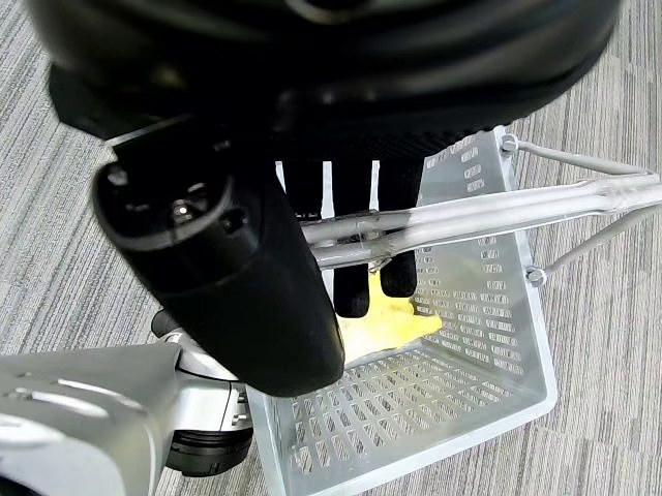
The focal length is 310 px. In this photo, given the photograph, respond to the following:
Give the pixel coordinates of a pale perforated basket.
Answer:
[497,342]

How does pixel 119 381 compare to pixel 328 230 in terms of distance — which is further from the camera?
pixel 119 381

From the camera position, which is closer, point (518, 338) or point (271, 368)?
point (271, 368)

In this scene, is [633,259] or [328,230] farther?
[633,259]

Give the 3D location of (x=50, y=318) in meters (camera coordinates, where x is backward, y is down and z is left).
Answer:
(-0.561, 0.113, 0.504)

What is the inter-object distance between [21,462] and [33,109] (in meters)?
0.822

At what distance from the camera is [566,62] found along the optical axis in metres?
0.049

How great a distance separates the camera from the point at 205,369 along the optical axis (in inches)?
10.18

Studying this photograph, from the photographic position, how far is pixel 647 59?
908 millimetres

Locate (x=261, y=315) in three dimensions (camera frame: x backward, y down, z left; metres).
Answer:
(-0.064, 0.012, 0.014)

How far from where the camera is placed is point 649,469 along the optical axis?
65.8 cm

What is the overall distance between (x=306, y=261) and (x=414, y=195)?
5.9cm

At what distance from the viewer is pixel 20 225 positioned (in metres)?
0.589

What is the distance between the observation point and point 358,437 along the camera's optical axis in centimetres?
32.2

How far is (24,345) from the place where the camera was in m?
0.547

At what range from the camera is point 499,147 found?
31.1 cm

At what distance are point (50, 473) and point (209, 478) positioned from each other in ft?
1.775

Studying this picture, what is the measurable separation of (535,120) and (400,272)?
2.991 ft
